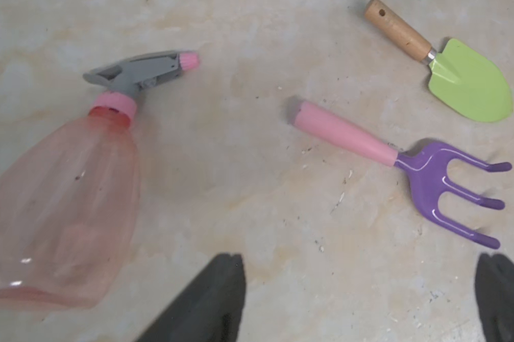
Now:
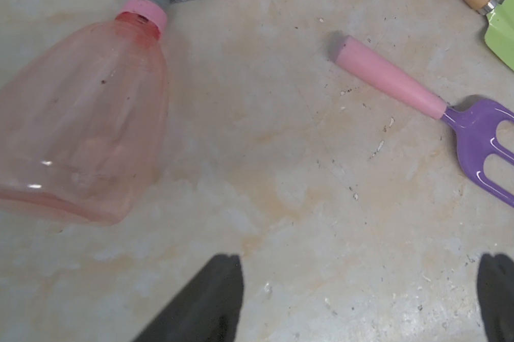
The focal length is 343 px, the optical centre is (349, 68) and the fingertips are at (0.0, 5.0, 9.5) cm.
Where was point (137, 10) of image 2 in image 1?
[108, 103]
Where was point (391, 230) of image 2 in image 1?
[357, 277]
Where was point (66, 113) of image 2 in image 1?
[43, 212]
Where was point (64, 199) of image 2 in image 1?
[43, 290]
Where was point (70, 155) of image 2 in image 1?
[48, 249]
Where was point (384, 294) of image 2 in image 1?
[354, 341]
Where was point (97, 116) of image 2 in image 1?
[72, 209]
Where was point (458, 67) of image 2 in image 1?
[408, 114]
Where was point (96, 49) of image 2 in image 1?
[70, 145]
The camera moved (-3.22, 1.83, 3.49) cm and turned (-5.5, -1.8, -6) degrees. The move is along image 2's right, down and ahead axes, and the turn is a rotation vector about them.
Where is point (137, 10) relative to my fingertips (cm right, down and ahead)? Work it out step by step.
Same point in image 1: (108, 103)
Lens distortion: small, but non-square pixels can throw off triangulation
Estimated depth ≈ 23.9 cm
Right of the camera ≈ -14.8 cm
Down from the camera ≈ -3.8 cm
Offset = (right, down, depth) - fingertips = (-14.8, -3.8, 23.9) - (0.0, 5.0, 9.5) = (-14.8, -8.8, 14.4) cm
Between the fingers? no
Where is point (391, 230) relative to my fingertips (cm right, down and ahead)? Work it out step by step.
Same point in image 1: (357, 277)
Lens distortion: small
Corrected for the turn = (357, 277) rotated by (5.5, 1.8, 6) degrees = (348, 235)
Parallax in x = 348 - 391 = -43 px
Pixels from centre = 348 - 349 = -1 px
Depth = (focal length · move right - pixels from centre · move ahead) / parallax = (343 · (-3.22) - (-1) · 3.49) / (-43) = (-1104.46 - (-3.49)) / (-43) = -1100.97 / (-43) = 25.6 cm
Right of the camera ≈ 3.1 cm
Down from the camera ≈ 11.3 cm
Offset = (right, down, depth) - fingertips = (3.1, 11.3, 25.6) - (0.0, 5.0, 9.5) = (3.1, 6.3, 16.1) cm
Between the fingers? no
